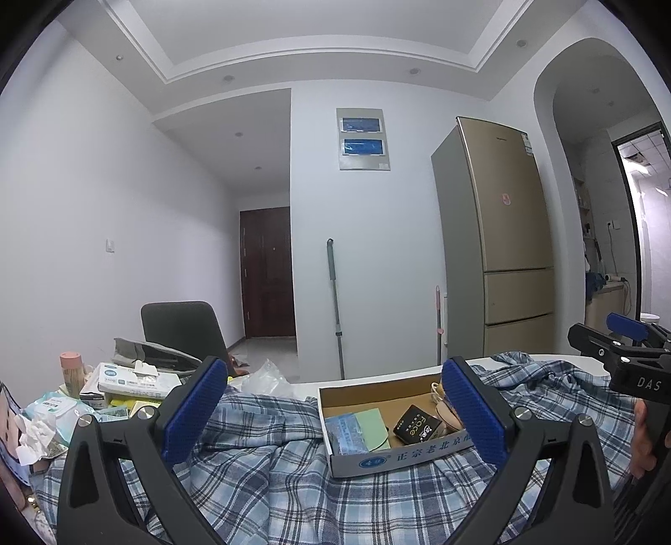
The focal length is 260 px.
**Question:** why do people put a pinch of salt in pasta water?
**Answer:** It seasons the pasta as it cooks.

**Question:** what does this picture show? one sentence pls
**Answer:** A wide-angle view of a home interior where black grippers with blue pads are positioned around a shallow box of small items resting on plaid cloth.

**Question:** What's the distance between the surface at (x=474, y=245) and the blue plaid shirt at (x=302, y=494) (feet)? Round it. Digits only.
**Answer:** 4

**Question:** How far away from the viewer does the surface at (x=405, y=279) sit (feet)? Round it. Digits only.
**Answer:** 5

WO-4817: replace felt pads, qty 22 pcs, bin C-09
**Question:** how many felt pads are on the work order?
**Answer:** The work order lists 22 pcs of felt pads.

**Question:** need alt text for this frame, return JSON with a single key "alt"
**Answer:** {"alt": "Open cardboard box on blue plaid fabric in a white room, with black and blue grippers in the foreground and a tall fridge behind"}

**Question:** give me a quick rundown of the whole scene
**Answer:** It's a white-walled room seen over a table covered with blue plaid fabric, with an open cardboard box of small items in the middle and clutter on the left. Black gripper parts with blue pads frame the view, and a hand shows at the right edge. Behind are a dark chair, a tall gold-toned fridge, a brown door and an arched opening.

